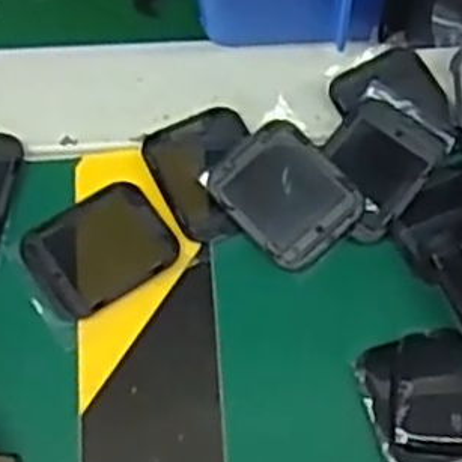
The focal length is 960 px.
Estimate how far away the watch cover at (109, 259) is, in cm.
27.8
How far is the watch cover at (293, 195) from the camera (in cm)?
28.3
